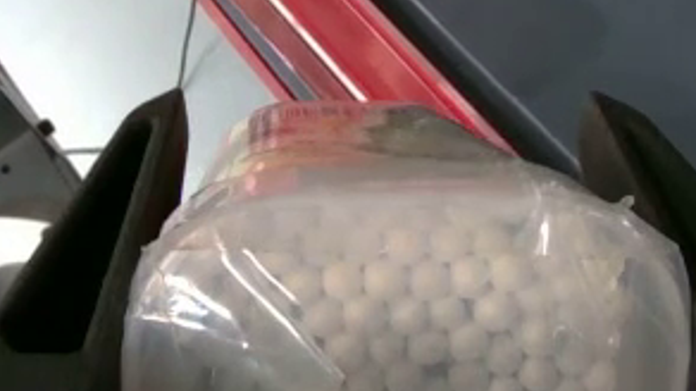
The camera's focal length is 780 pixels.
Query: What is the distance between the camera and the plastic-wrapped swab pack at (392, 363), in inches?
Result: 3.5 inches
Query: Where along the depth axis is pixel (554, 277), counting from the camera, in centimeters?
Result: 9.0 centimeters
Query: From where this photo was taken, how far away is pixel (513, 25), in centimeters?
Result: 24.1 centimeters
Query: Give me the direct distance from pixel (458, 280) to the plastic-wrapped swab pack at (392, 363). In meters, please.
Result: 0.012 meters
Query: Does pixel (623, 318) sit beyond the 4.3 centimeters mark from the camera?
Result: yes
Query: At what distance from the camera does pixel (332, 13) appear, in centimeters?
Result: 26.7 centimeters
